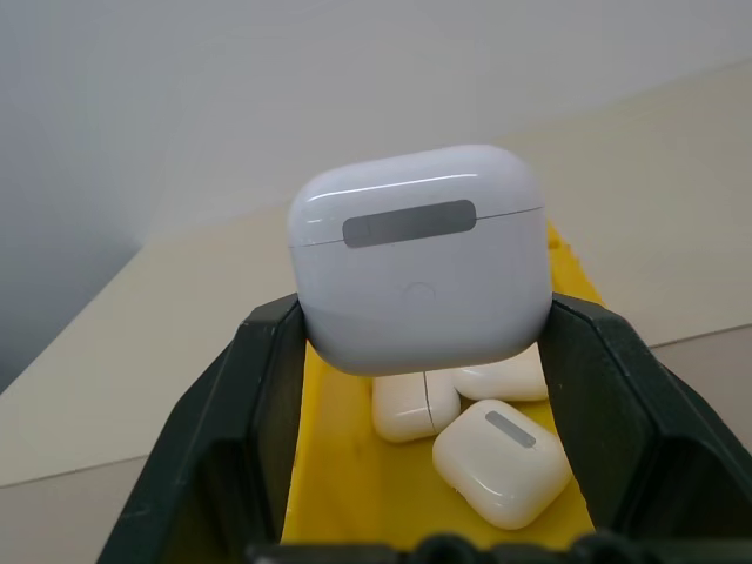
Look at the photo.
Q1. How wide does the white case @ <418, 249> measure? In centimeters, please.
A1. 4.7

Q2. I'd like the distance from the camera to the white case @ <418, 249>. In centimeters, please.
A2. 8.4

